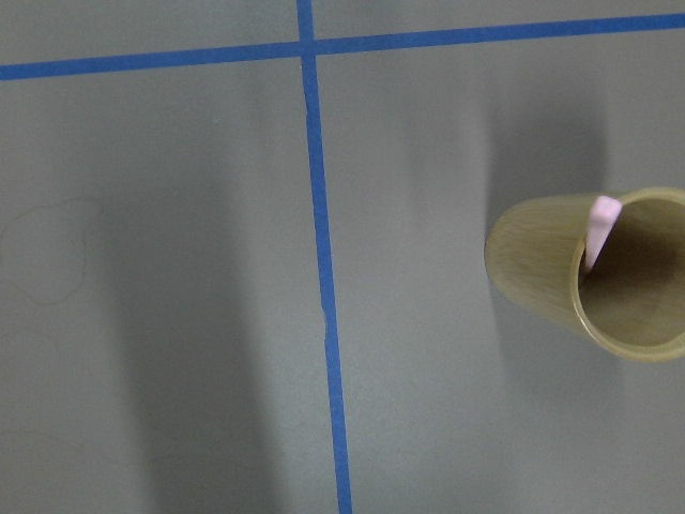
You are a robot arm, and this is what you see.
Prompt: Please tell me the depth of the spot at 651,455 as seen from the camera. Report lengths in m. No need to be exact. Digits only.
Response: 0.37

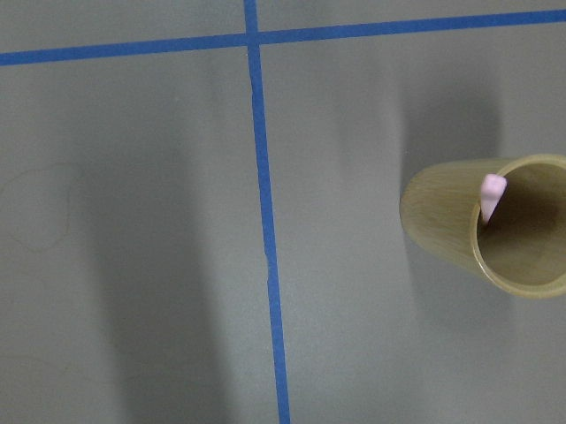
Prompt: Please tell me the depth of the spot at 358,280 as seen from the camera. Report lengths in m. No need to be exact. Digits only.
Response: 0.36

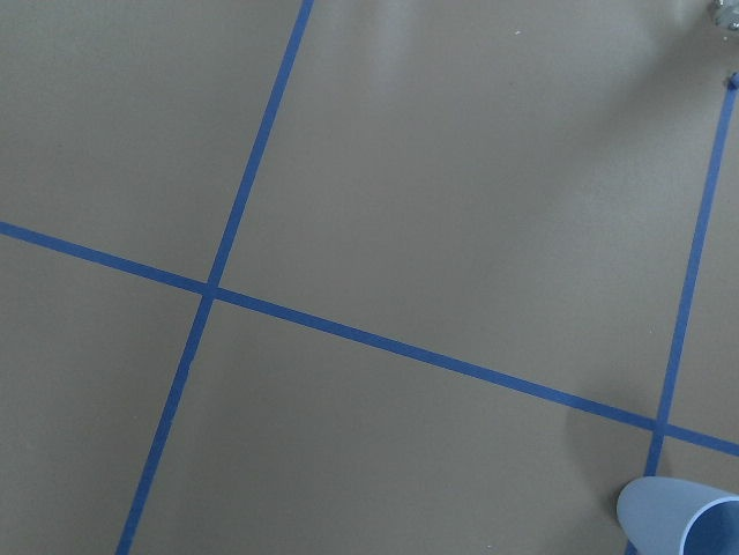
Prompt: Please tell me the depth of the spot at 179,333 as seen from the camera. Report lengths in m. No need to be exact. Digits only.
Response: 0.45

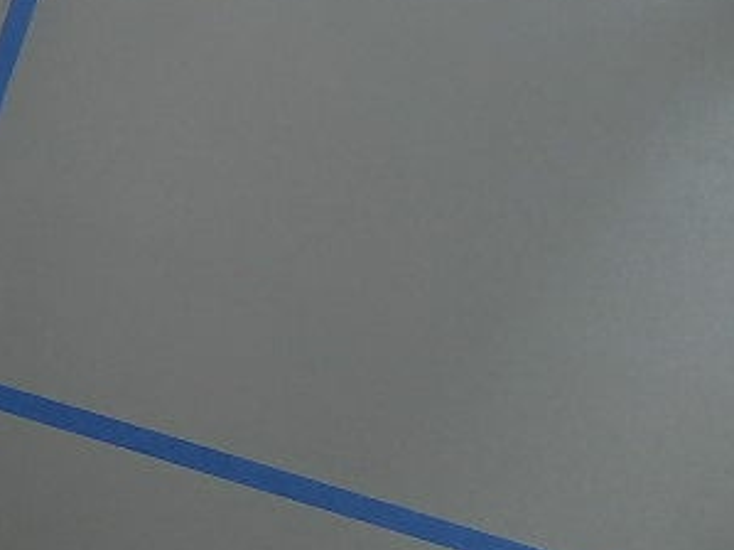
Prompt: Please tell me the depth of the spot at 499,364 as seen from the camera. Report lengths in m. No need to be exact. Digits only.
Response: 0.47

